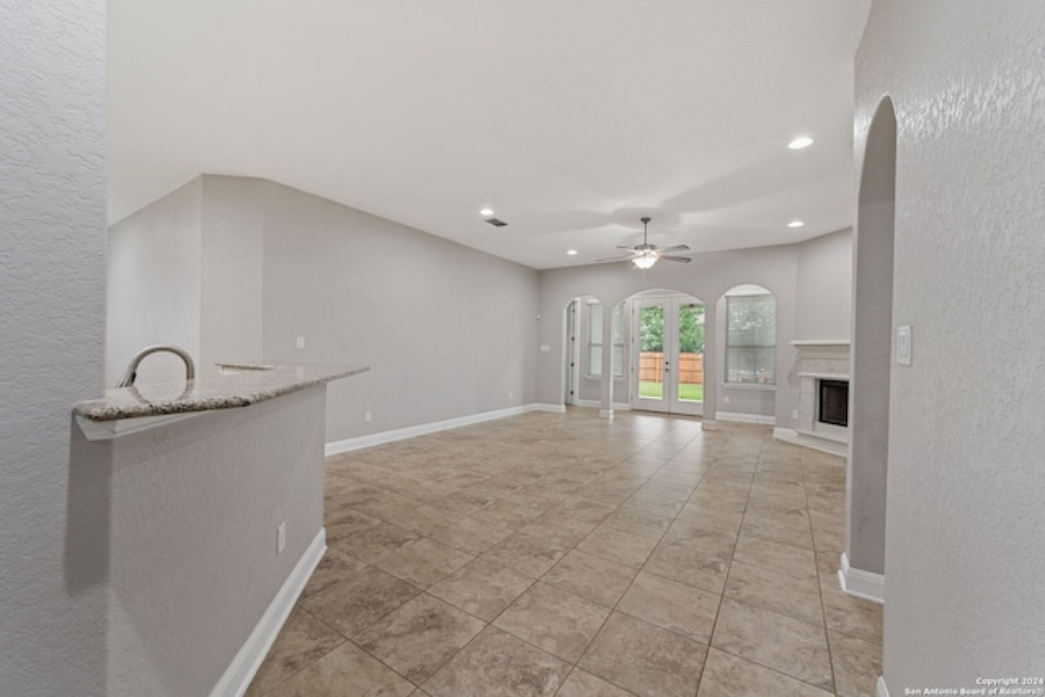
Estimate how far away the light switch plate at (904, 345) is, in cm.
139.3
